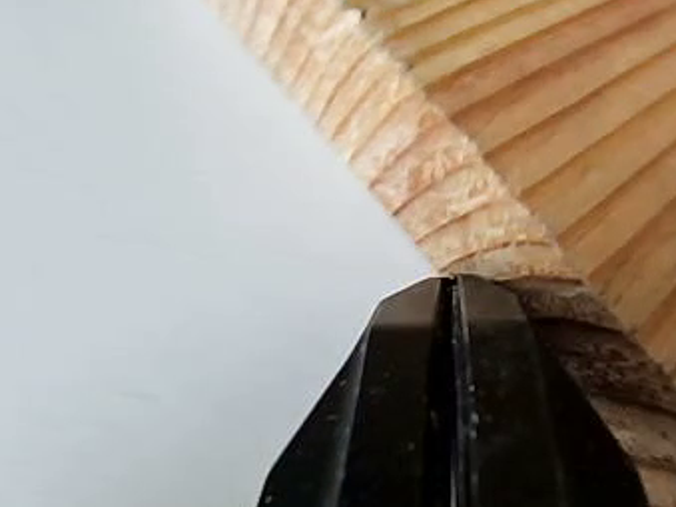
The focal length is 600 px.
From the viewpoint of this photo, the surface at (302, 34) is one hundred sixteen millimetres away.
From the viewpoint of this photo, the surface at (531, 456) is fifty-eight millimetres away.
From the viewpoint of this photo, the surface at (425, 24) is one hundred six millimetres away.
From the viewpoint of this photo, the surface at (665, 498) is ninety millimetres away.
